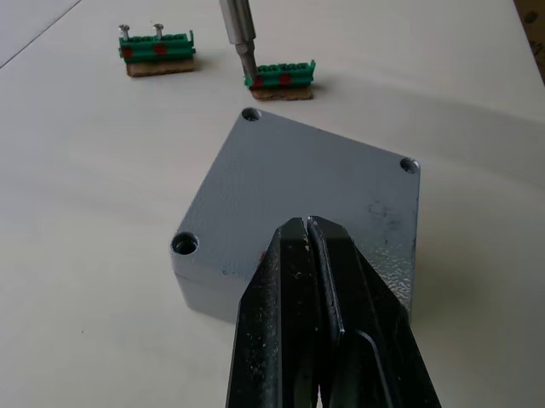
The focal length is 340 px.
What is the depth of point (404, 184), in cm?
12.2
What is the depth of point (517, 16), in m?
0.326
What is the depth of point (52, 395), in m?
0.105
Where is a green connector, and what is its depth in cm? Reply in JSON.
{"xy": [286, 76], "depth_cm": 20.2}
